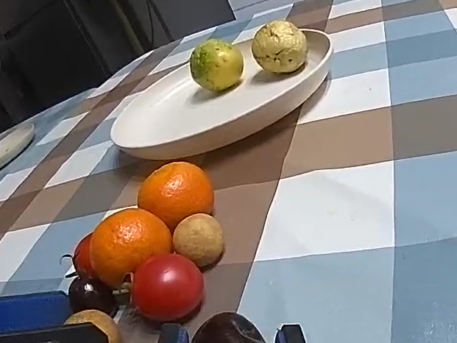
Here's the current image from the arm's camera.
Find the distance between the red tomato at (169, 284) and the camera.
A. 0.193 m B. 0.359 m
A. 0.193 m

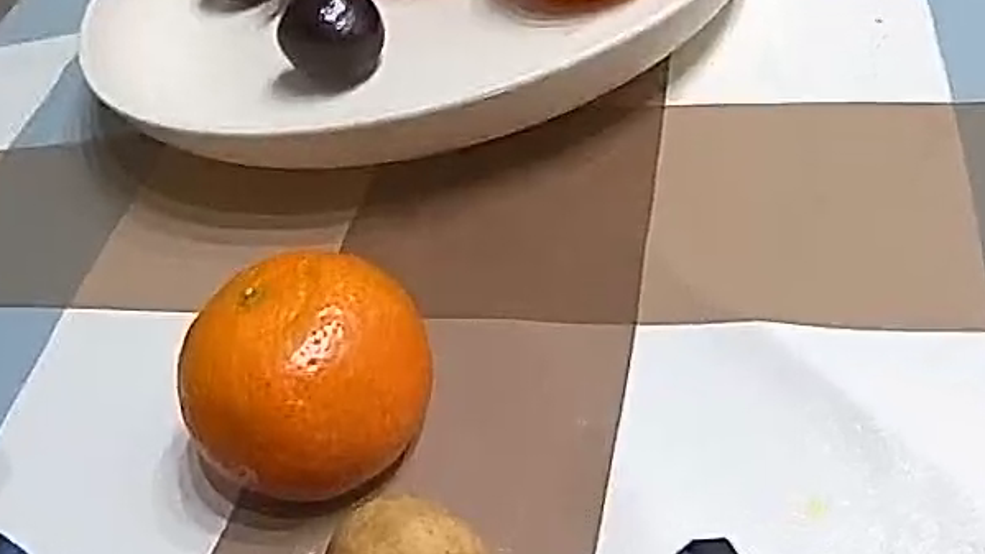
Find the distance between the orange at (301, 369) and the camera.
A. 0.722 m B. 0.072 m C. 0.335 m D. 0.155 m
D. 0.155 m

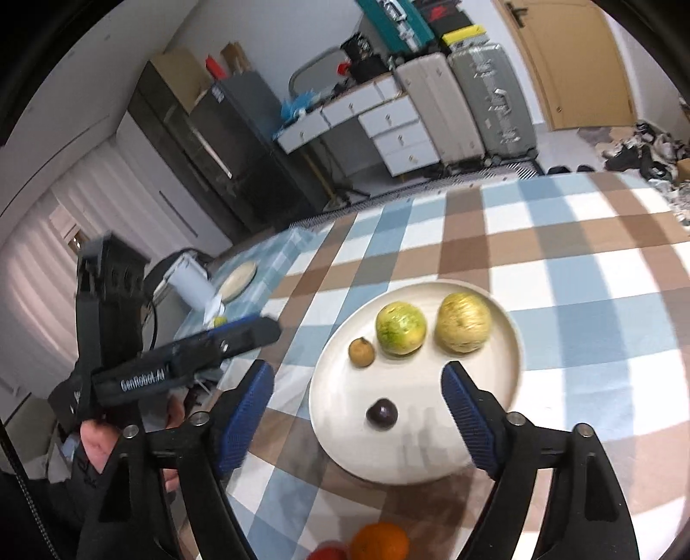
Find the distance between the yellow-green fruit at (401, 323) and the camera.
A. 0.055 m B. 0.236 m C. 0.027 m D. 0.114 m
B. 0.236 m

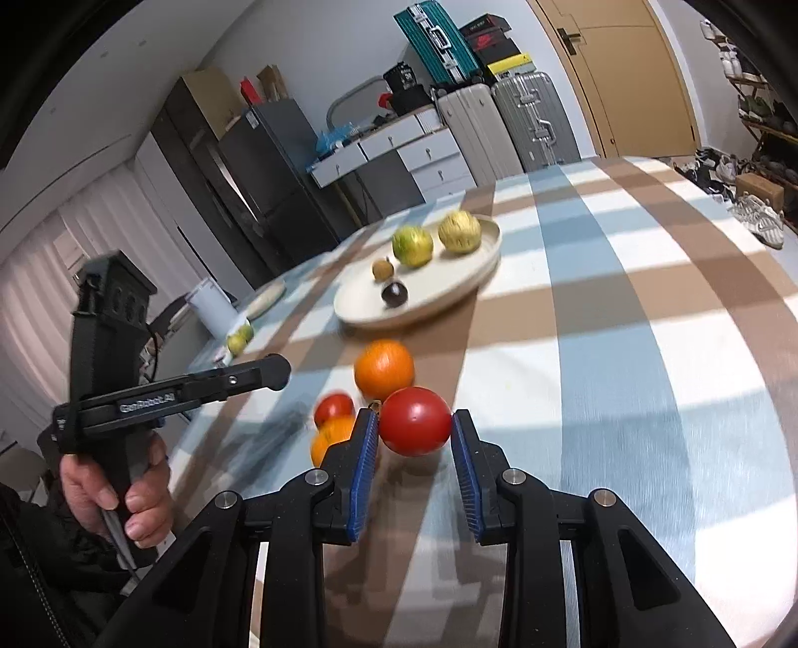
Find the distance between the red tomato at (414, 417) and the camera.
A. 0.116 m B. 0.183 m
A. 0.116 m

